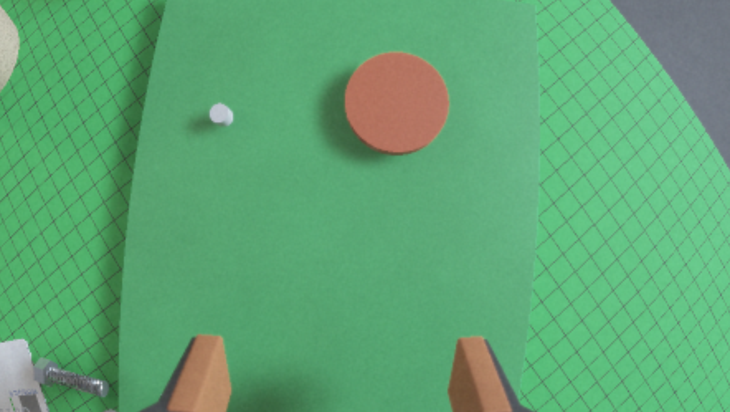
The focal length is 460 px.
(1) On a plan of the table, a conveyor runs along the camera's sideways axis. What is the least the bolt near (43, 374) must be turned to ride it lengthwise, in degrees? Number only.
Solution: 3
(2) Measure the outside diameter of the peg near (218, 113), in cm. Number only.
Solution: 0.8
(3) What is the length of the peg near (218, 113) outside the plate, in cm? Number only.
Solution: 0.7
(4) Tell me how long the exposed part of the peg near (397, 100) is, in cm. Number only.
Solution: 0.7
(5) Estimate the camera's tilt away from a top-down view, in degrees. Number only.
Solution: 4
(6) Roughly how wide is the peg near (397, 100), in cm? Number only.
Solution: 4.0
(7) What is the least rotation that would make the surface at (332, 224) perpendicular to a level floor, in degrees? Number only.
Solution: 90
